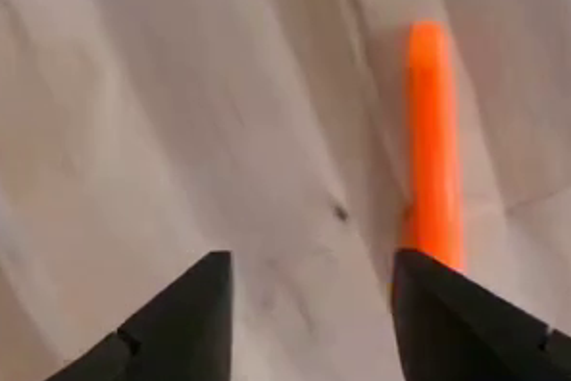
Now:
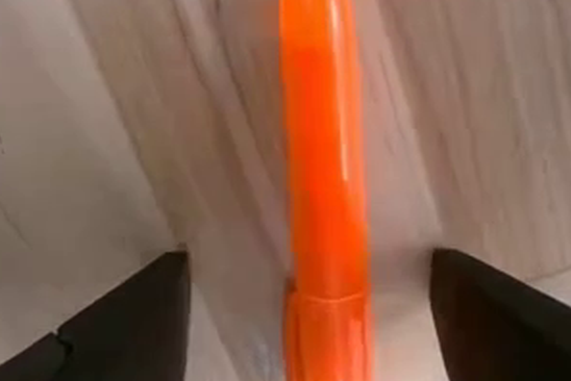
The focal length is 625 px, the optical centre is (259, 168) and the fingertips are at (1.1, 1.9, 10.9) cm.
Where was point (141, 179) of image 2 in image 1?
[325, 154]
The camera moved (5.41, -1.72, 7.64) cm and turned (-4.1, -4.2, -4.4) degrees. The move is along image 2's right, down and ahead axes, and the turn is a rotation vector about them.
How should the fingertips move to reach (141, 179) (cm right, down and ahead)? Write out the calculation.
Same point in image 1: (325, 154)
Lens distortion: small
With the camera's turn undone = (325, 154) rotated by (4.1, 4.2, 4.4) degrees = (375, 116)
Disparity in x = 375 − 141 = 234 px
Pixels from centre = 375 − 259 = 116 px
Depth = (focal length × move right − pixels from centre × move ahead) ÷ disparity = (625 × 5.41 − 116 × 7.64) ÷ 234 = (3381.25 − 886.24) ÷ 234 = 2495.01 ÷ 234 = 10.7 cm
Right of the camera = (x − centre x) × depth ÷ focal length = (141 − 259) × 10.7 ÷ 625 = -2.0 cm
Down from the camera = (y − centre y) × depth ÷ focal length = (179 − 168) × 10.7 ÷ 625 = 0.2 cm
From the fingertips = (right, down, depth) − fingertips = (-2.0, 0.2, 10.7) − (1.1, 1.9, 10.9) = (-3.1, -1.7, -0.2) cm
Between the fingers? maybe
